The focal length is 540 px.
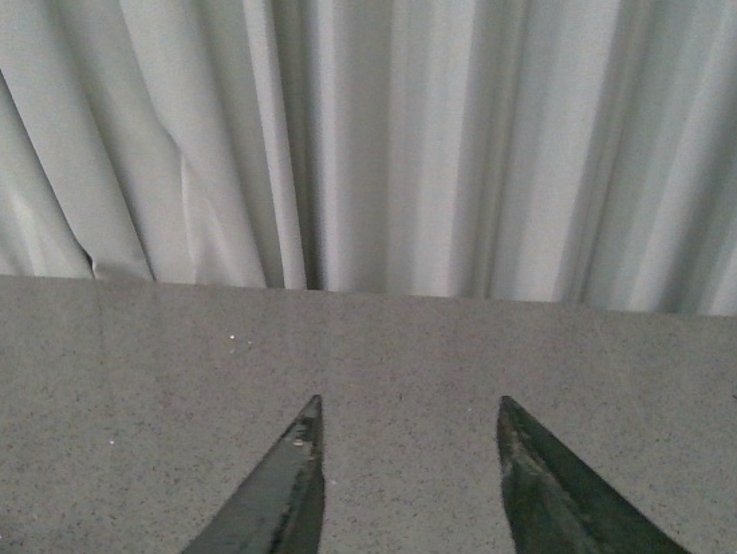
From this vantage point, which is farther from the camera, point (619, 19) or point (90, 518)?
point (619, 19)

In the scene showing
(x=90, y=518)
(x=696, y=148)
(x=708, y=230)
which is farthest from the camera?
(x=708, y=230)

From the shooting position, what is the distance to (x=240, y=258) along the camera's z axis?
2.254 feet

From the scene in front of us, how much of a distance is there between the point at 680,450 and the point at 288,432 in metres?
0.491

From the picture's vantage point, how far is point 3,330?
0.610 metres

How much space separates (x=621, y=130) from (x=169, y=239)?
1.879ft

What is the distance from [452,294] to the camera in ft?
2.323

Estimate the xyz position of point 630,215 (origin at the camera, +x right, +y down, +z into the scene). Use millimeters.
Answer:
(317, -74, 652)

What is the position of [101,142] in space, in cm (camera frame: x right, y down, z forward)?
(-31.5, -15.8, 62.2)

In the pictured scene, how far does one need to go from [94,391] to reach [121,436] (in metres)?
0.078

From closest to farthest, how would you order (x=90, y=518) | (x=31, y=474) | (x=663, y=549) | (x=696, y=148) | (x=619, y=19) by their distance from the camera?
(x=663, y=549) < (x=90, y=518) < (x=31, y=474) < (x=619, y=19) < (x=696, y=148)

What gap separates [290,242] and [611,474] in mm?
430

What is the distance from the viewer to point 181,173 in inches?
24.95

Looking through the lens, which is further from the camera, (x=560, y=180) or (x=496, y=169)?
(x=496, y=169)

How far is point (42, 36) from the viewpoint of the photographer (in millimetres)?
538

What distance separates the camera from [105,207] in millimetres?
647

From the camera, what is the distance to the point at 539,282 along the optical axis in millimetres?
688

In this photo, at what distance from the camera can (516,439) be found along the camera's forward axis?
0.086 m

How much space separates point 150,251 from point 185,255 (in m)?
0.049

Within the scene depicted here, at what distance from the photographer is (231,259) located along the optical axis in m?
0.689

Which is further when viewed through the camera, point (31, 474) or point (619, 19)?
point (619, 19)

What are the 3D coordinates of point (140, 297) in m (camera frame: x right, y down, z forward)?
(-0.293, 0.026, 0.675)

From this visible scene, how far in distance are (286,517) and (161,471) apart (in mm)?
424
